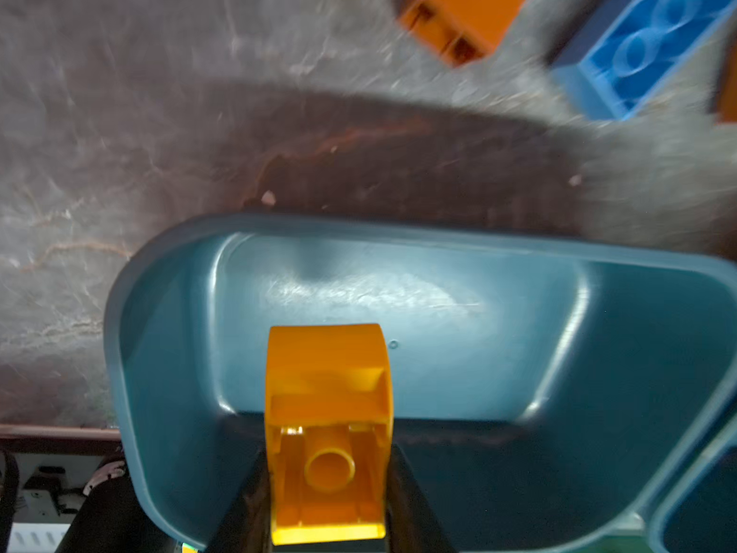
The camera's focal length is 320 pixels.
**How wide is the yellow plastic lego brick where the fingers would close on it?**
In reality, the yellow plastic lego brick is 3 cm wide.

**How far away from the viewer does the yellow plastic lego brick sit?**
Seen from the camera, the yellow plastic lego brick lies at a depth of 8 cm.

